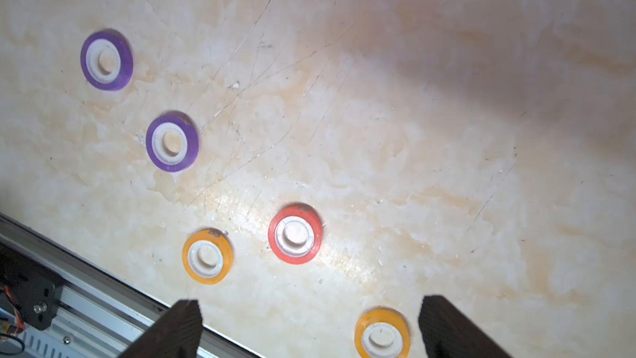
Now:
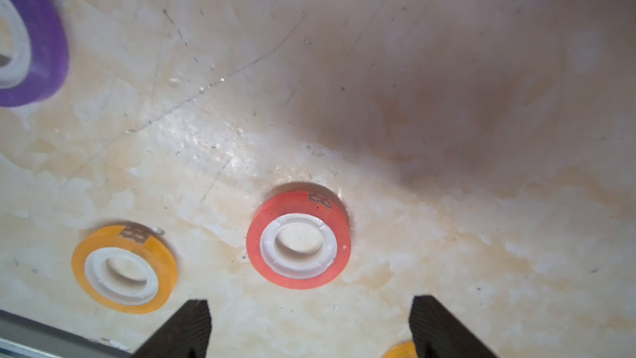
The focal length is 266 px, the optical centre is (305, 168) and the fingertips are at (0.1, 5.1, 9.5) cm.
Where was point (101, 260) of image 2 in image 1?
[195, 249]
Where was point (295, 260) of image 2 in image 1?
[294, 247]
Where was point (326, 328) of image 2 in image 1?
[317, 300]
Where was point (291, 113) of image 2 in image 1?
[288, 167]
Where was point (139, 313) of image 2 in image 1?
[210, 284]
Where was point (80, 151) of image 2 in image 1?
[195, 191]
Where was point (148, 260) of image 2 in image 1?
[219, 249]
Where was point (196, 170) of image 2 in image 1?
[246, 198]
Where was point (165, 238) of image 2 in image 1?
[228, 236]
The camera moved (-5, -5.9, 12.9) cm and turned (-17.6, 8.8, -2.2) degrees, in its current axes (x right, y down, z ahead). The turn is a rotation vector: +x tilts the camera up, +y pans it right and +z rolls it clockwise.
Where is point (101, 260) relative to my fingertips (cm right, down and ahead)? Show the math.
Same point in image 1: (195, 249)
Lens distortion: small
With the camera's turn undone = (195, 249) rotated by (17.6, -8.8, 2.2) degrees = (148, 163)
Disparity in y = 163 − 260 = -97 px
Pixels from centre = 163 − 168 = -5 px
Depth = (focal length × move down − pixels from centre × move ahead) ÷ disparity = (266 × (-5.9) − (-5) × 12.9) ÷ (-97) = (-1569.4 − (-64.5)) ÷ (-97) = -1504.9 ÷ (-97) = 15.5 cm
Right of the camera ≈ -11.9 cm
Down from the camera ≈ 5.0 cm
From the fingertips = (right, down, depth) − fingertips = (-11.9, 5.0, 15.5) − (0.1, 5.1, 9.5) = (-12.0, -0.1, 6.0) cm
Would closing now pinch that exact spot? no
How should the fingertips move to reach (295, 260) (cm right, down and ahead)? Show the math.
Same point in image 1: (294, 247)
Lens distortion: small
With the camera's turn undone = (294, 247) rotated by (17.6, -8.8, 2.2) degrees = (252, 162)
Disparity in y = 162 − 260 = -98 px
Pixels from centre = 162 − 168 = -6 px
Depth = (focal length × move down − pixels from centre × move ahead) ÷ disparity = (266 × (-5.9) − (-6) × 12.9) ÷ (-98) = (-1569.4 − (-77.4)) ÷ (-98) = -1492 ÷ (-98) = 15.2 cm
Right of the camera ≈ -0.6 cm
Down from the camera ≈ 4.9 cm
From the fingertips = (right, down, depth) − fingertips = (-0.6, 4.9, 15.2) − (0.1, 5.1, 9.5) = (-0.7, -0.2, 5.7) cm
Would closing now pinch that exact spot? no
